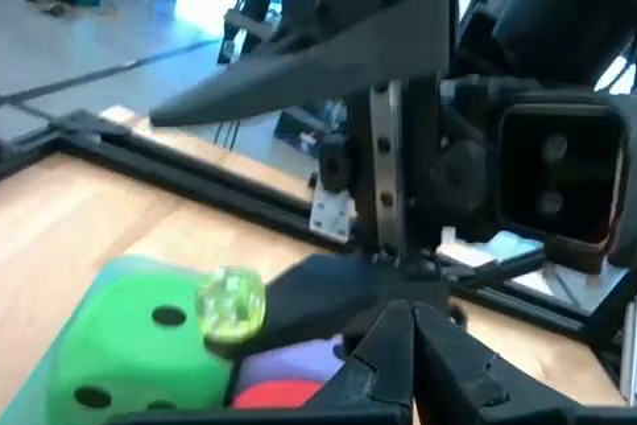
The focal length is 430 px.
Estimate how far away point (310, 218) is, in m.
0.536
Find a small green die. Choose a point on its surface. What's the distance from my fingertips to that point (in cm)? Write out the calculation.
Where the fingertips would meet: pixel (409, 317), depth ≈ 11.0 cm
Small green die: pixel (231, 302), depth ≈ 10.5 cm
Ahead = object depth − fingertip depth = 10.5 − 11.0 = -0.5 cm
Right of the fingertips ≈ -4.4 cm
Down from the fingertips ≈ -0.4 cm
Total distance = √(ahead² + right² + down²) = √((-0.5)² + (-4.4)² + (-0.4)²) = 4.4 cm
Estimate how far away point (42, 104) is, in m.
2.166
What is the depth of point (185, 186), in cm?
48.3
